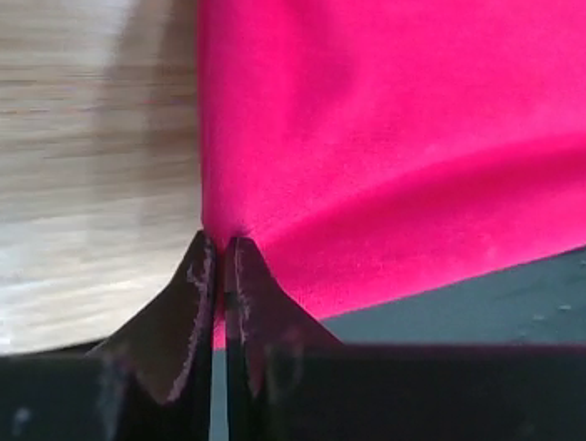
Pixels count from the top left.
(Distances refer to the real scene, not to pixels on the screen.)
From point x=44, y=70, how far is point x=309, y=191? Answer: roughly 70 millimeters
Distance, point x=209, y=55 to point x=518, y=204? Answer: roughly 110 millimeters
What depth would a depth sensor at the camera report for point x=209, y=55? Answer: roughly 145 millimeters
Quick one: depth of point x=453, y=167? Answer: roughly 190 millimeters
What distance separates point x=209, y=264 from the camera? Answer: roughly 129 millimeters
Please tell me whether point x=309, y=191 or point x=518, y=204 is farther from the camera. Answer: point x=518, y=204
What's the camera's distance to point x=471, y=114? Answer: roughly 183 millimeters
